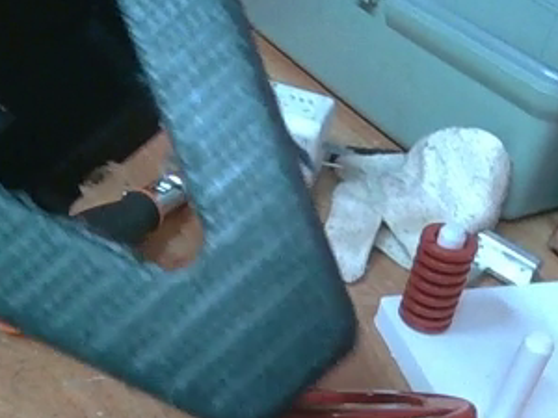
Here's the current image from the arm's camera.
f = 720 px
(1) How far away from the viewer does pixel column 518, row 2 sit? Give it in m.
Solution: 0.46m
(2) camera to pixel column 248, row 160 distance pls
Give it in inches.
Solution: 3in
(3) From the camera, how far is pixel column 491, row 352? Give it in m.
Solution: 0.37m
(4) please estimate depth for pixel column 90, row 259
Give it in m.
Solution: 0.07m
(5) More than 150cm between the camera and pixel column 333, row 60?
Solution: no
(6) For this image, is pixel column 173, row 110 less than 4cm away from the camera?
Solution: no
